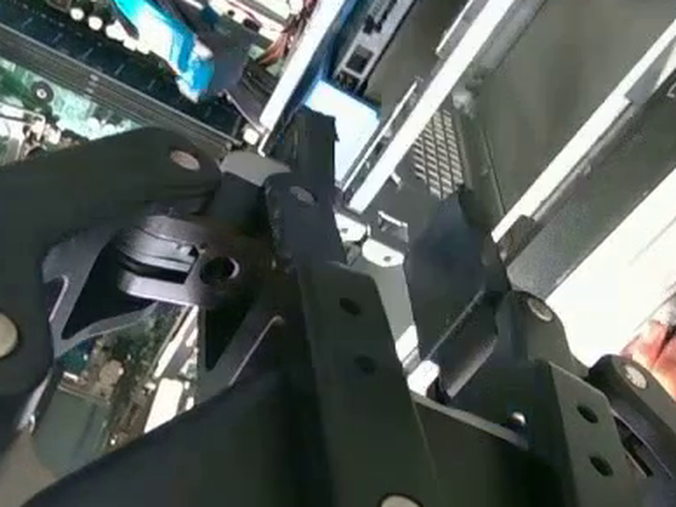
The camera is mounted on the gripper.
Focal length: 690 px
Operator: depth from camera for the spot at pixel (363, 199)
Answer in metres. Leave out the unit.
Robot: 0.225
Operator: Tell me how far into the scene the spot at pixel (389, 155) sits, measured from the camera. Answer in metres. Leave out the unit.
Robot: 0.215
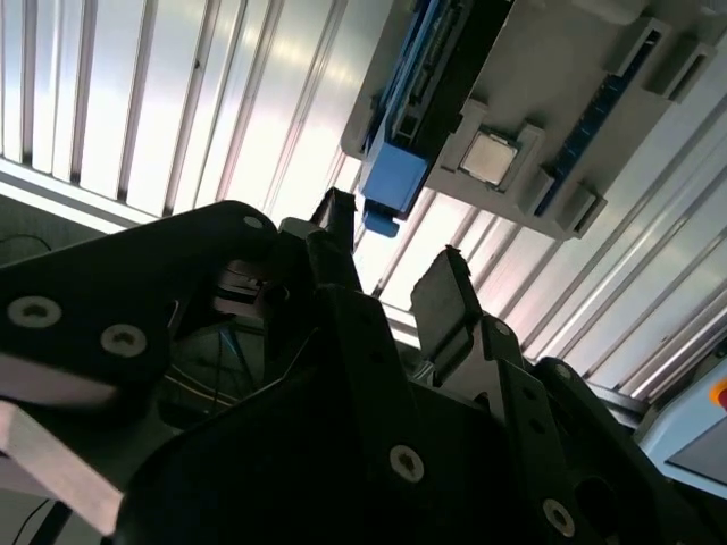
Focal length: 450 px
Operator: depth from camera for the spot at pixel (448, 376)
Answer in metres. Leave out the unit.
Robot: 0.119
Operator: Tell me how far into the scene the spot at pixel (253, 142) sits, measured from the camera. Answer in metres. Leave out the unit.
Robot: 0.356
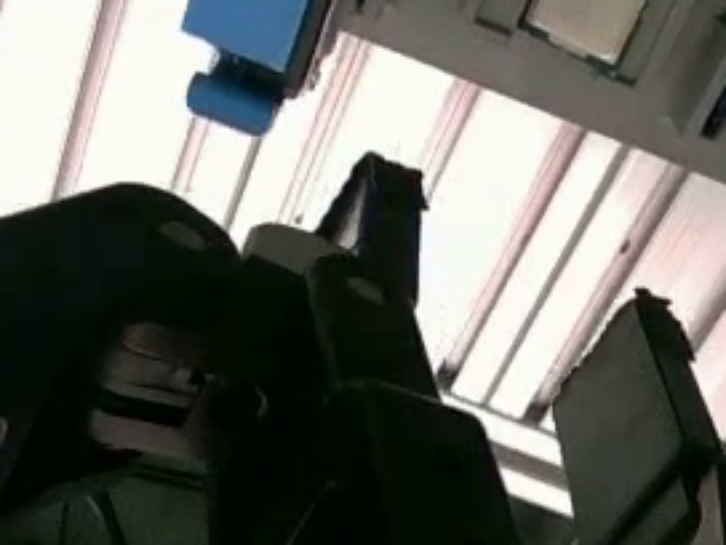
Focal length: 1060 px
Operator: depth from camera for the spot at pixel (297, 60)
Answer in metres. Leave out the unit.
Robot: 0.205
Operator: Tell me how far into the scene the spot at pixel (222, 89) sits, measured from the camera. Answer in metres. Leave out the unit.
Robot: 0.204
